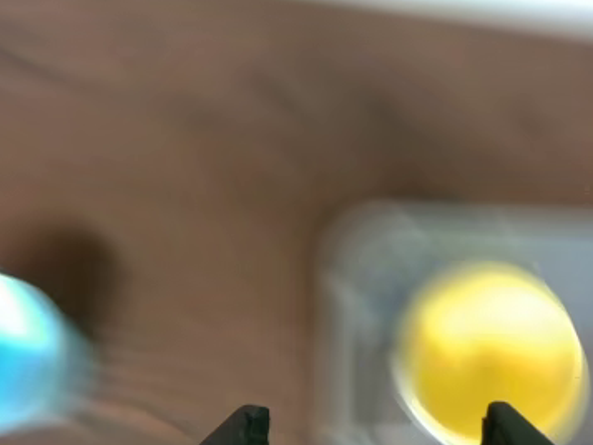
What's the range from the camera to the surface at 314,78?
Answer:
approximately 40.7 cm
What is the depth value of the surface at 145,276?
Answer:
approximately 35.3 cm
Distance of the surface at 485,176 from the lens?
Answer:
approximately 37.4 cm
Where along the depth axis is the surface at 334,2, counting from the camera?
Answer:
approximately 43.3 cm
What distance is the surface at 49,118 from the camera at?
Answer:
approximately 39.7 cm
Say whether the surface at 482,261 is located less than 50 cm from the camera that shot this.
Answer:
yep
